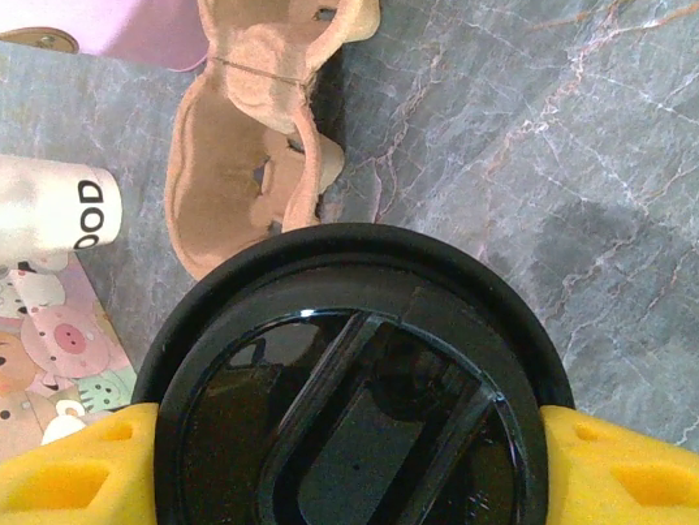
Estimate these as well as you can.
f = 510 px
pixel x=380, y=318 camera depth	8.4 cm
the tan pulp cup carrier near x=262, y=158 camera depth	27.6 cm
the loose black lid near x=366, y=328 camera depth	8.5 cm
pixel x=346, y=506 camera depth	8.8 cm
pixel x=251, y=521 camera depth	8.8 cm
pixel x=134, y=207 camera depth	37.8 cm
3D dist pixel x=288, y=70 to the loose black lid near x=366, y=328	15.5 cm
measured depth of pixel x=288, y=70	20.8 cm
